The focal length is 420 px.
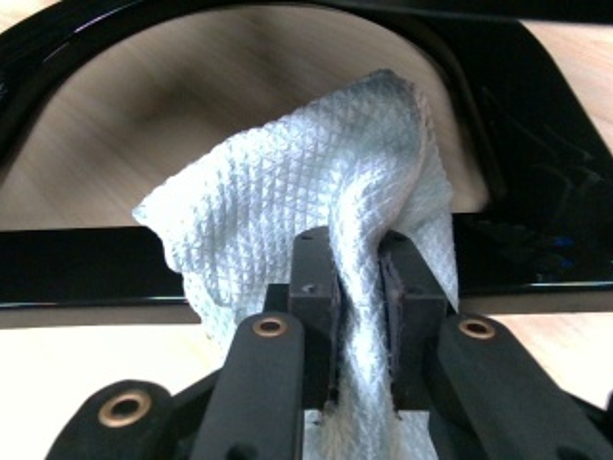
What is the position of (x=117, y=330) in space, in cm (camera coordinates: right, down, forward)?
(-5.8, 3.1, 12.7)

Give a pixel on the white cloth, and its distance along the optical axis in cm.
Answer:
(305,209), 10.0 cm

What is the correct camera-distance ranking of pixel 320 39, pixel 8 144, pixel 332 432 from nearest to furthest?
pixel 332 432 < pixel 8 144 < pixel 320 39

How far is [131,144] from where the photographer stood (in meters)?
0.177

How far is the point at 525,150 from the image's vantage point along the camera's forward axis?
14.3 centimetres

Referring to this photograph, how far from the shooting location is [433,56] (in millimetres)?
197

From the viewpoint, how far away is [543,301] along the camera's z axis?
117 mm

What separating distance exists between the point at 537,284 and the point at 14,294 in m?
0.152

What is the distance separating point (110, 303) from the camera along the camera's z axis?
0.121 metres

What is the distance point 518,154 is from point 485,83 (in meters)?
0.040

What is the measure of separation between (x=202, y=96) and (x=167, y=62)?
0.038 meters

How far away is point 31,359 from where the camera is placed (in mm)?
123

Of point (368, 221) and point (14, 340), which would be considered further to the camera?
point (14, 340)

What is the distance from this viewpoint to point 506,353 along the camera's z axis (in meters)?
0.061

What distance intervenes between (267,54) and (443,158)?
0.353 ft

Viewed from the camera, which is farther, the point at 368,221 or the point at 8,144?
the point at 8,144

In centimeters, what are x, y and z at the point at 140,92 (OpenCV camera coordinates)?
(-7.9, -6.6, 19.9)

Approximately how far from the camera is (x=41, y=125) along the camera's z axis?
19.0cm
